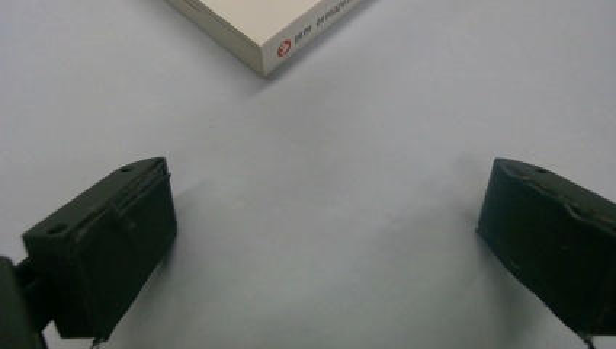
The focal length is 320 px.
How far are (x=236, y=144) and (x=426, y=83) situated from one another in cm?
7.2

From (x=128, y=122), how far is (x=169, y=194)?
0.04 m

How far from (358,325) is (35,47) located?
0.500 ft

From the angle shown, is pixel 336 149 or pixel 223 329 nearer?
pixel 223 329

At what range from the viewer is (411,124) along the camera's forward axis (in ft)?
0.35

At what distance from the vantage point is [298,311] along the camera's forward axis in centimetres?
8.4

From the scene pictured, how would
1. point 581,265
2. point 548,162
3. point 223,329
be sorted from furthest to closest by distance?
1. point 548,162
2. point 223,329
3. point 581,265

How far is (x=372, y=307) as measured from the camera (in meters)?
0.09

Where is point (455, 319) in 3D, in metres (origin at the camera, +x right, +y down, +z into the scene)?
(0.040, 0.039, 0.084)

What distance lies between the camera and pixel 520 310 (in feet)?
0.28

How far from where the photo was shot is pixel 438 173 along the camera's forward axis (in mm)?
101

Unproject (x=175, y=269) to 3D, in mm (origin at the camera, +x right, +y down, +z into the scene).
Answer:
(-37, 27, 88)

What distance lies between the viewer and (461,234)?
0.09 meters

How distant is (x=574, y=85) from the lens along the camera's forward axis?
116 millimetres

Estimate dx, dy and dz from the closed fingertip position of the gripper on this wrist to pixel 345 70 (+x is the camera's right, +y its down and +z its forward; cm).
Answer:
(0.4, -4.5, 0.5)

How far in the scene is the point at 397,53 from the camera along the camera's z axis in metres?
0.12

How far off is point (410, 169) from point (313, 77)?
0.158ft

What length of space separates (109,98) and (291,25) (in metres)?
0.07

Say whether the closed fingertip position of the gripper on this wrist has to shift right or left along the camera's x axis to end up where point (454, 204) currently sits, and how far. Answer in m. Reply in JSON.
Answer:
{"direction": "right", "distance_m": 0.035}

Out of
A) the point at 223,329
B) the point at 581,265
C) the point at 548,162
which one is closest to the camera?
the point at 581,265

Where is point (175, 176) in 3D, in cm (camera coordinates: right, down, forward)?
(-4.2, 0.1, 9.9)

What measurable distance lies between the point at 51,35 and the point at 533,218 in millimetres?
172

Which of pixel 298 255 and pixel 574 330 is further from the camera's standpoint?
pixel 298 255

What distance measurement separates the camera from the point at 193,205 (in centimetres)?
9.5

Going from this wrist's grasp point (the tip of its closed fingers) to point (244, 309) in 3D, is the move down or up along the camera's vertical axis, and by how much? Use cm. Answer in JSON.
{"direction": "down", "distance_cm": 3.0}

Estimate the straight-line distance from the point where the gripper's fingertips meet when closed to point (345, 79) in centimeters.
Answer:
4.2

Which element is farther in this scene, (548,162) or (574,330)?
(548,162)
